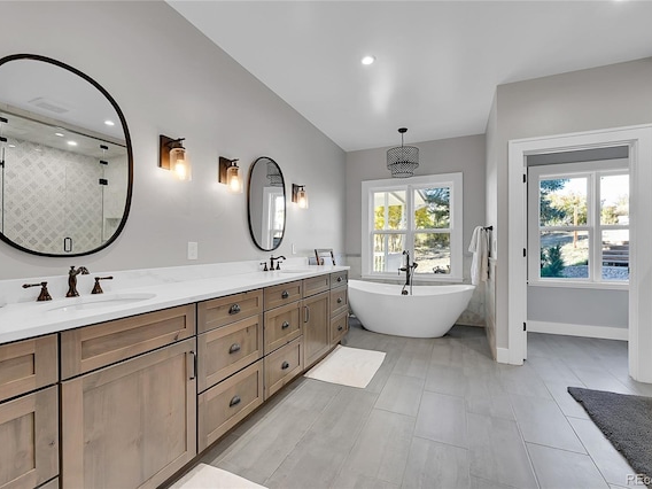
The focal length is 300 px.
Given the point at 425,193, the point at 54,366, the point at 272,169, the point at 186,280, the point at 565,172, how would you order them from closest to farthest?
the point at 54,366 → the point at 186,280 → the point at 272,169 → the point at 565,172 → the point at 425,193

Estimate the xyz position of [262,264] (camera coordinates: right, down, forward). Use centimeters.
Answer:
(-61, 19, 294)

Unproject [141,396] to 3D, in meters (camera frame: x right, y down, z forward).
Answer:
(-0.77, 0.63, 1.28)

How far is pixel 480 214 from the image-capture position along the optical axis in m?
4.33

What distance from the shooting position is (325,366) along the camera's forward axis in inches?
114

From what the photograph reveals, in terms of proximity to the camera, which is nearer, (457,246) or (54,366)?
(54,366)

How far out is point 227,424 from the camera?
1.75 meters

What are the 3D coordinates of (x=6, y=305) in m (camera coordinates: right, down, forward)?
(-1.33, 0.26, 1.29)

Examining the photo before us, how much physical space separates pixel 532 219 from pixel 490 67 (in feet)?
7.54

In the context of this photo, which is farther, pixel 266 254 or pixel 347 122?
pixel 347 122

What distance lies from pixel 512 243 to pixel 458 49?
1.82 meters

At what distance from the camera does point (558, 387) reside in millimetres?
2450

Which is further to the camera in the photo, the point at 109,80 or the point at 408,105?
the point at 408,105

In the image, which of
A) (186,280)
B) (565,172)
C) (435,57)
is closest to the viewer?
(186,280)

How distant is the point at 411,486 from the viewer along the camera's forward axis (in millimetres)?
1456

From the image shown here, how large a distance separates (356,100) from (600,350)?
12.7 ft

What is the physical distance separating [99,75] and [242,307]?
1501 millimetres

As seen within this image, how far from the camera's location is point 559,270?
13.1 ft

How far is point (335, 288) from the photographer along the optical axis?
129 inches

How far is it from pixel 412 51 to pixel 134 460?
3.14 m

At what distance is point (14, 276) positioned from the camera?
4.46ft

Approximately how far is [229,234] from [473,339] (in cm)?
316

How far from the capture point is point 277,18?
2.14 meters
